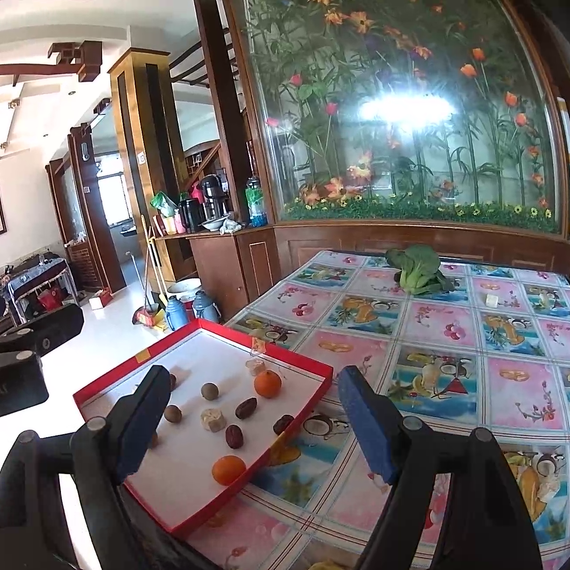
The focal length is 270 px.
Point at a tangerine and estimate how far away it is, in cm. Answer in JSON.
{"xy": [268, 382], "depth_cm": 30.7}
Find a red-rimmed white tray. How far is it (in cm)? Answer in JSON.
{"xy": [173, 483], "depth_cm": 21.2}
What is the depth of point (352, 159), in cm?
123.3
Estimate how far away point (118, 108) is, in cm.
177.1
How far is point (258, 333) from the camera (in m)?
0.463
